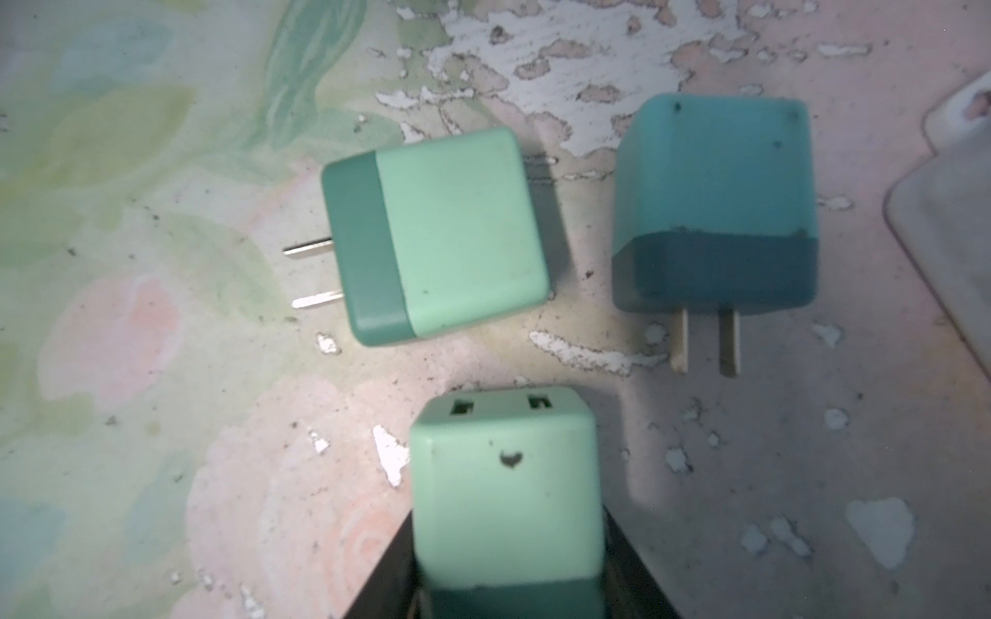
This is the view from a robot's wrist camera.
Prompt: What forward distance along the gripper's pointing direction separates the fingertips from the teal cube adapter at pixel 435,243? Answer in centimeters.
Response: 1.5 cm in the pointing direction.

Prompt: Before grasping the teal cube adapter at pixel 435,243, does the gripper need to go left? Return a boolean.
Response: True

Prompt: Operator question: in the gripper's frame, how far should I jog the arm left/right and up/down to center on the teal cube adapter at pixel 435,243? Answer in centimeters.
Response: You'd move 1.4 cm left and 6.8 cm up.

